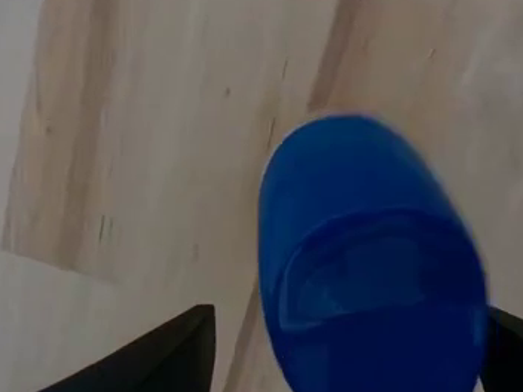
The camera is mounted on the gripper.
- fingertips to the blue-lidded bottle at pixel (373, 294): 3 cm
